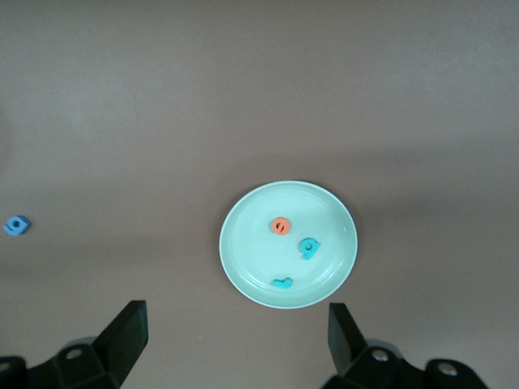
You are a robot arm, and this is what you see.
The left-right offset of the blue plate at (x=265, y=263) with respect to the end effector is 0.8 inches right.
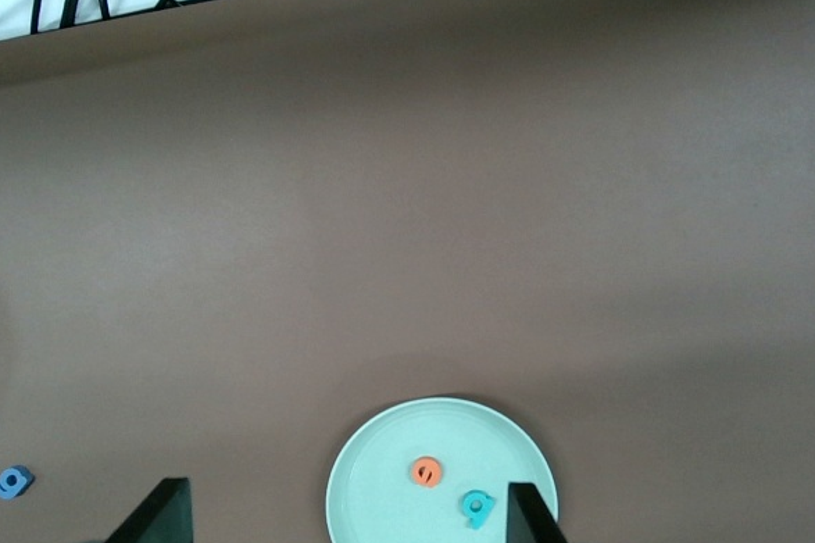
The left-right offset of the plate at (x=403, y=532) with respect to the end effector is 1.0 inches right.
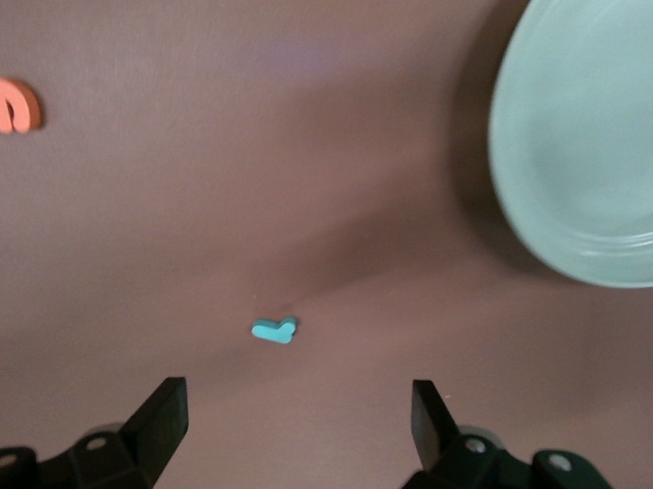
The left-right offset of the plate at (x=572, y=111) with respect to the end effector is 5.5 inches right.
